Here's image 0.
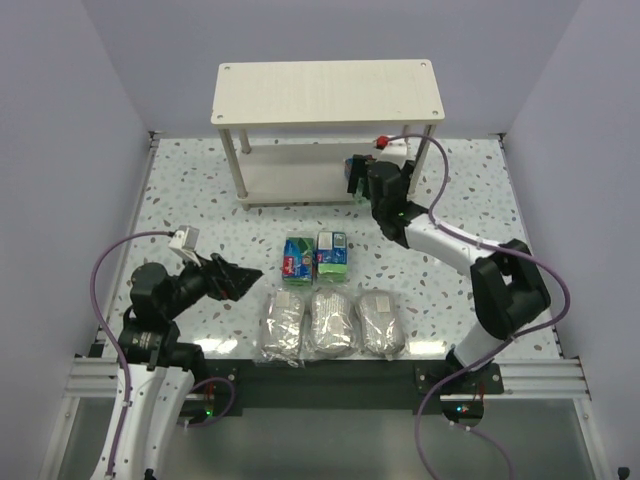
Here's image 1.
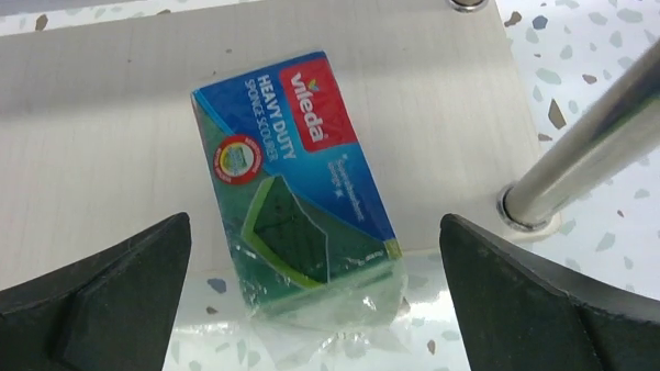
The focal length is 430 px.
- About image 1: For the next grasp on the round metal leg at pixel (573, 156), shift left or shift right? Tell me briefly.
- I'd say right.
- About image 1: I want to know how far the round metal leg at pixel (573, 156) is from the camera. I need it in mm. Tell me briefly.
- Roughly 168 mm.
